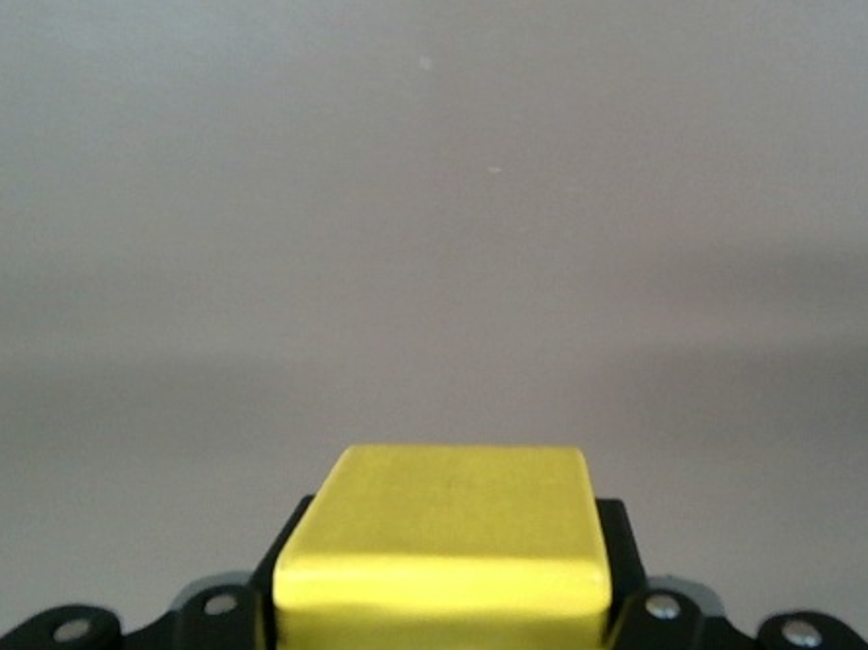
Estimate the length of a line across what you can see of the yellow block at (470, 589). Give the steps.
Actual size ≈ 5.3 cm
Edge pixels: (273, 589), (609, 589)
Size in pixels = 609 − 273 = 336 px
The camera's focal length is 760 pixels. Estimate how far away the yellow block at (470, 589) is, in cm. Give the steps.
Distance from the camera = focal length × actual size ÷ size in pixels = 760 × 5.3 ÷ 336 = 12.0 cm
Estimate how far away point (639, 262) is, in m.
0.433
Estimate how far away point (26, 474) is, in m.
0.469
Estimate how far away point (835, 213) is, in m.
0.425
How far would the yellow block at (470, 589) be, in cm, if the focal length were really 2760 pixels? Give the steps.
Distance from the camera = focal length × actual size ÷ size in pixels = 2760 × 5.3 ÷ 336 = 43.5 cm
